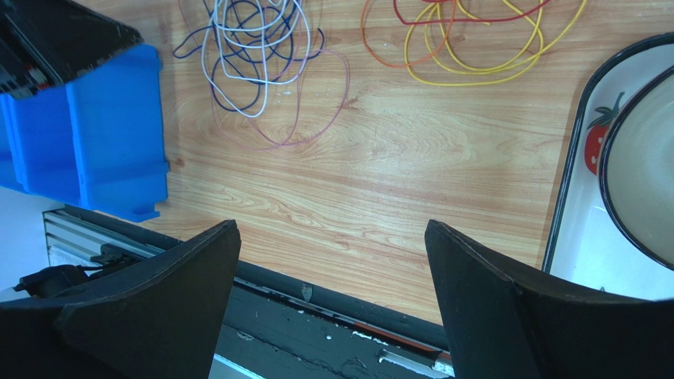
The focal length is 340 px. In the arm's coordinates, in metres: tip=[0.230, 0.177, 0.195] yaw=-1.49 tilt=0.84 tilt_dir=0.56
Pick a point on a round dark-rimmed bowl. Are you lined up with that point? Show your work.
Round dark-rimmed bowl: at (640, 171)
Going straight down, the gripper lands at: (426, 178)
Offset right in the image: about 0.145 m
Offset up in the image: about 0.014 m
Image right, in the arm's axes = (cos(yaw), sin(yaw)) = (cos(-1.49), sin(-1.49)) = (0.081, -0.997)
Image up, in the arm's axes = (-sin(yaw), cos(yaw)) = (0.997, 0.081)
Move = offset right * image right + offset up * image up = 0.145 * (0.081, -0.997) + 0.014 * (0.997, 0.081) = (0.026, -0.143) m
New position = tip + move = (0.230, 0.177) + (0.026, -0.143) = (0.256, 0.034) m
Distance to move = sqrt(0.026^2 + (-0.143)^2) = 0.145 m
Lined up (within 0.02 m)? 0.145 >= 0.02, so no
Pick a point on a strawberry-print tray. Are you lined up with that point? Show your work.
Strawberry-print tray: at (593, 257)
Going straight down, the gripper lands at: (426, 178)
Offset right in the image: about 0.129 m
Offset up in the image: about -0.053 m
Image right, in the arm's axes = (cos(yaw), sin(yaw)) = (cos(-1.49), sin(-1.49)) = (0.081, -0.997)
Image up, in the arm's axes = (-sin(yaw), cos(yaw)) = (0.997, 0.081)
Move = offset right * image right + offset up * image up = 0.129 * (0.081, -0.997) + (-0.053) * (0.997, 0.081) = (-0.042, -0.133) m
New position = tip + move = (0.230, 0.177) + (-0.042, -0.133) = (0.188, 0.044) m
Distance to move = sqrt((-0.042)^2 + (-0.133)^2) = 0.139 m
Lined up (within 0.02 m)? 0.139 >= 0.02, so no
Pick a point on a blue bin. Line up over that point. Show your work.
Blue bin: at (85, 130)
Going straight down, the gripper lands at: (426, 178)
Offset right in the image: about -0.347 m
Offset up in the image: about 0.048 m
Image right, in the arm's axes = (cos(yaw), sin(yaw)) = (cos(-1.49), sin(-1.49)) = (0.081, -0.997)
Image up, in the arm's axes = (-sin(yaw), cos(yaw)) = (0.997, 0.081)
Move = offset right * image right + offset up * image up = -0.347 * (0.081, -0.997) + 0.048 * (0.997, 0.081) = (0.020, 0.350) m
New position = tip + move = (0.230, 0.177) + (0.020, 0.350) = (0.250, 0.527) m
Distance to move = sqrt(0.020^2 + 0.350^2) = 0.351 m
Lined up before the move (within 0.02 m)? 0.351 >= 0.02, so no
